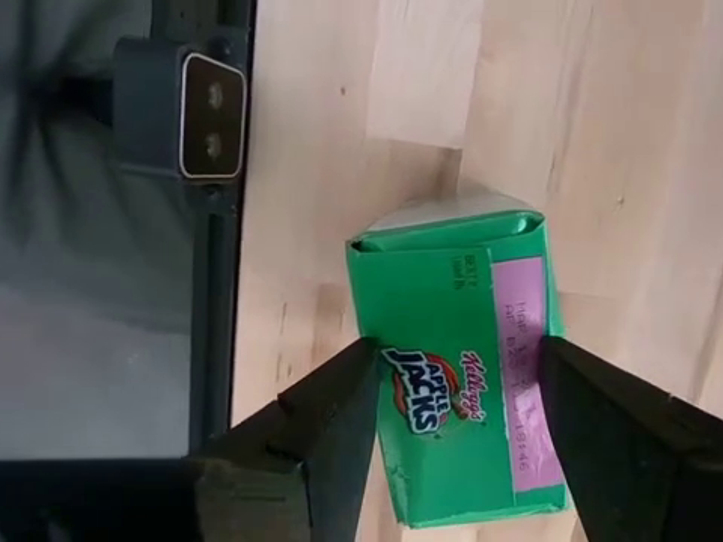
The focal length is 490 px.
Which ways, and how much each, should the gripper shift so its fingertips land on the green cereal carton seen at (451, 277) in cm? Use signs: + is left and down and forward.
[0.4, -1.9, -0.2]
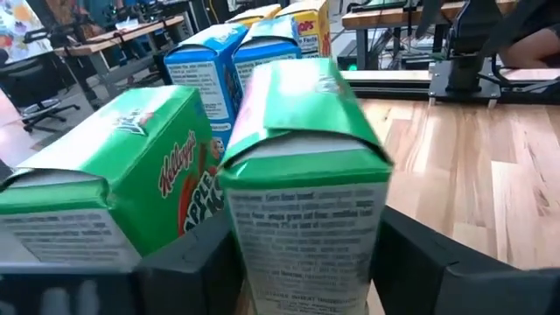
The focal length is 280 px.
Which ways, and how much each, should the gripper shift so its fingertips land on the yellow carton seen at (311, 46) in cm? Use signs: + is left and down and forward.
[-1.8, -6.5, 19.6]
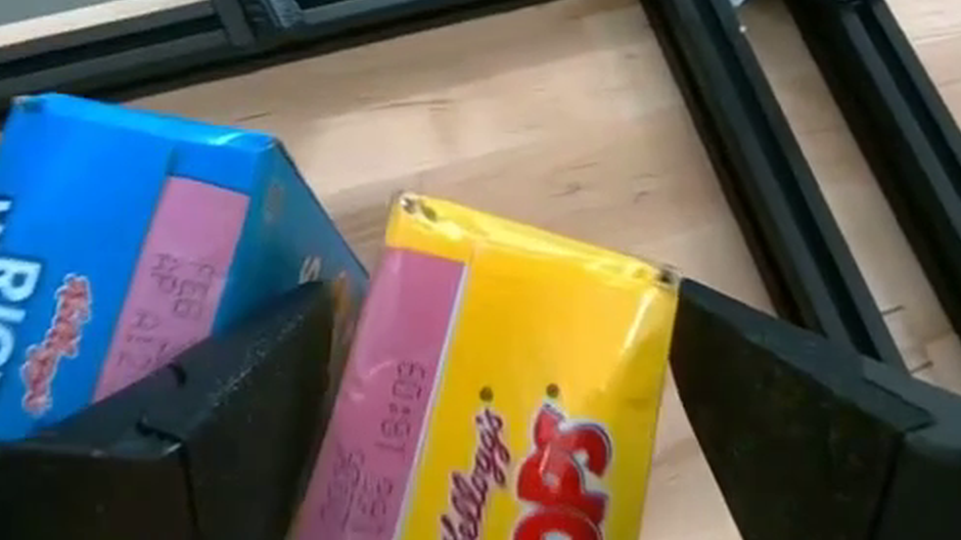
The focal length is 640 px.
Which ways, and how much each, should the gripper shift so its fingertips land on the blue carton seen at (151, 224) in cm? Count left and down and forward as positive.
[4.9, -2.3, -1.8]
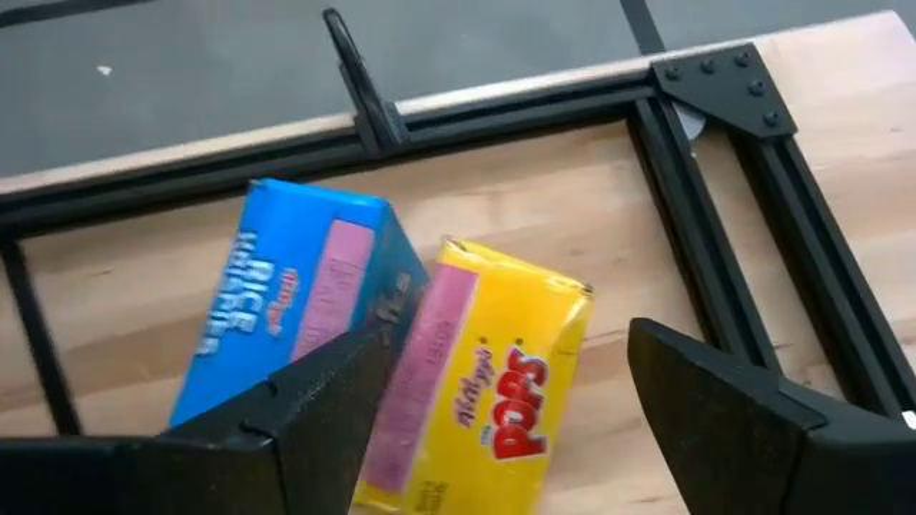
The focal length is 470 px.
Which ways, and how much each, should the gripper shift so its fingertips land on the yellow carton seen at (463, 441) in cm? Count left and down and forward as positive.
[1.2, 3.0, -0.1]
